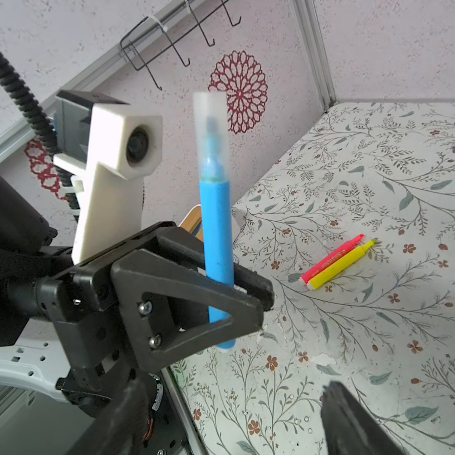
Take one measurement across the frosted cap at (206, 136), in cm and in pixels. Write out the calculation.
True span ≈ 1.4 cm
Endpoints: (196, 137), (227, 135)
Apparent span = √((227 - 196)² + (137 - 135)²) = 31 px
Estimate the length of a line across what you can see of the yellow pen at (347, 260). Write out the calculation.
True span ≈ 12.3 cm
Endpoints: (309, 288), (376, 240)
Apparent span = √((376 - 309)² + (288 - 240)²) = 82 px
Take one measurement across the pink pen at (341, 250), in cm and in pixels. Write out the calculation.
True span ≈ 11.9 cm
Endpoints: (302, 280), (363, 235)
Apparent span = √((363 - 302)² + (280 - 235)²) = 76 px
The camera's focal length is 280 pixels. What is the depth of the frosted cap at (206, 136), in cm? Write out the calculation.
Depth = focal length × true span / apparent span = 280 × 1.4 / 31 = 12.6 cm
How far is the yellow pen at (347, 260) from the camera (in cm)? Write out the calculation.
Depth = focal length × true span / apparent span = 280 × 12.3 / 82 = 42.0 cm
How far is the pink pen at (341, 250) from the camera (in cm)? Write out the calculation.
Depth = focal length × true span / apparent span = 280 × 11.9 / 76 = 43.8 cm
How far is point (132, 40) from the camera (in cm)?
50.4
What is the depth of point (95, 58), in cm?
50.8
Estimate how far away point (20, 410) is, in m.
0.599
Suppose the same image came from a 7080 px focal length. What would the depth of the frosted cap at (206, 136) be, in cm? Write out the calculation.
Depth = focal length × true span / apparent span = 7080 × 1.4 / 31 = 319.7 cm
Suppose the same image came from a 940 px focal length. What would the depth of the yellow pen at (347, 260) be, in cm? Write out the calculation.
Depth = focal length × true span / apparent span = 940 × 12.3 / 82 = 141.0 cm
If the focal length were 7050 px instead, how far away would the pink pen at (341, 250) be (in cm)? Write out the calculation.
Depth = focal length × true span / apparent span = 7050 × 11.9 / 76 = 1103.9 cm
